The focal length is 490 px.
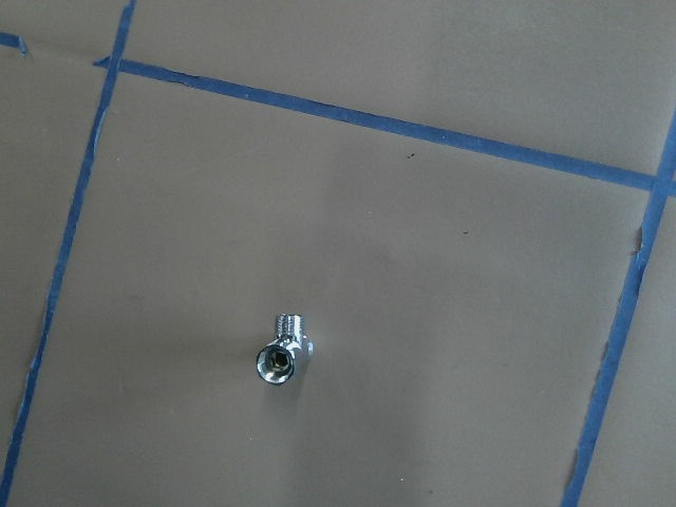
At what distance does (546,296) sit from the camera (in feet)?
1.054

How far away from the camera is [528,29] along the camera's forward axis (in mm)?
327

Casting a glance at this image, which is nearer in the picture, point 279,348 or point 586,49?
point 279,348

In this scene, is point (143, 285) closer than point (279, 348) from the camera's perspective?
No

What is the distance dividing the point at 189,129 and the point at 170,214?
0.066 m

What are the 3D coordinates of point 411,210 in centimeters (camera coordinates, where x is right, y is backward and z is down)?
(5.0, -33.8, -2.8)

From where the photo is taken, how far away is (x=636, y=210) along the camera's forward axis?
1.028 ft

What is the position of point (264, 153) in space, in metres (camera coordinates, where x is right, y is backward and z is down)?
(-0.055, -0.357, -0.072)

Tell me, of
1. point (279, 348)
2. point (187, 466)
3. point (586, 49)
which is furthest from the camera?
point (187, 466)

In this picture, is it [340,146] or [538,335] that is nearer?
[538,335]

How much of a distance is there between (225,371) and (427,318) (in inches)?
5.96

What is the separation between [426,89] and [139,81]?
21.7cm

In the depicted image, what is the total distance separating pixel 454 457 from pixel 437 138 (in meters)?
0.217

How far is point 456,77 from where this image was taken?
33.5 cm

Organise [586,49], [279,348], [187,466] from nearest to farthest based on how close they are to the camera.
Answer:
[279,348] < [586,49] < [187,466]

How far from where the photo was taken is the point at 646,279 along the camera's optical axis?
0.311 meters

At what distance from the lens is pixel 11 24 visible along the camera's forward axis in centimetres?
39.7

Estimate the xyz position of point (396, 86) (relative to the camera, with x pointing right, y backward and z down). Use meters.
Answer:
(0.040, -0.341, -0.116)

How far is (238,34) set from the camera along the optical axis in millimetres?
363

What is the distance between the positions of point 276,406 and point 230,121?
210mm

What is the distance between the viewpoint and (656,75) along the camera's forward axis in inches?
12.32

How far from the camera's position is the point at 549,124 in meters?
0.323

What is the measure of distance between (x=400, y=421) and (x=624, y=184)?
0.706ft
